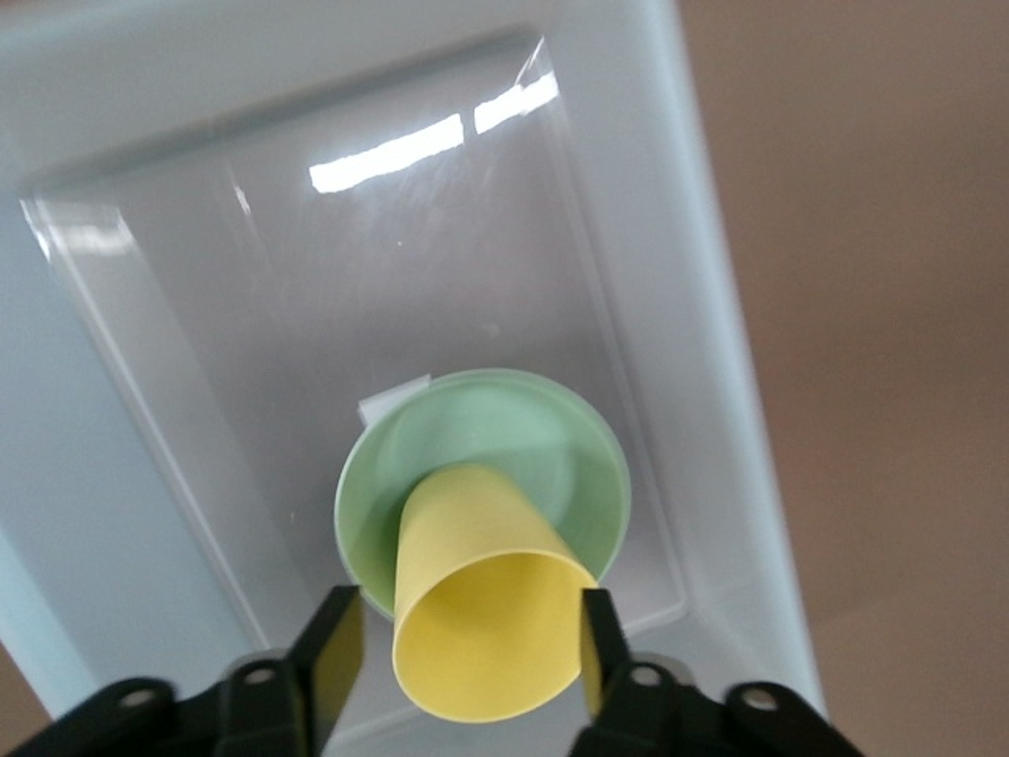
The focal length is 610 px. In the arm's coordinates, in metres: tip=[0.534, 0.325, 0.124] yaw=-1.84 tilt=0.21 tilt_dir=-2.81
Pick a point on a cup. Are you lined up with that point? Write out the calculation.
Cup: pixel (489, 579)
Where the gripper would land: (464, 550)
Offset right in the picture ≈ 0.011 m
Offset up in the picture ≈ -0.039 m
Picture right, in the arm's axes = (cos(yaw), sin(yaw)) = (cos(-1.84), sin(-1.84)) = (-0.266, -0.964)
Picture up, in the arm's axes = (-sin(yaw), cos(yaw)) = (0.964, -0.266)
Move = offset right × picture right + offset up × picture up = 0.011 × (-0.266, -0.964) + (-0.039) × (0.964, -0.266) = (-0.041, 0.000) m
Goal = tip + move = (0.534, 0.325) + (-0.041, 0.000) = (0.493, 0.325) m
Distance to move = √((-0.041)² + 0.000²) = 0.041 m
Lined up (within 0.02 m)? 0.041 ≥ 0.02, so no
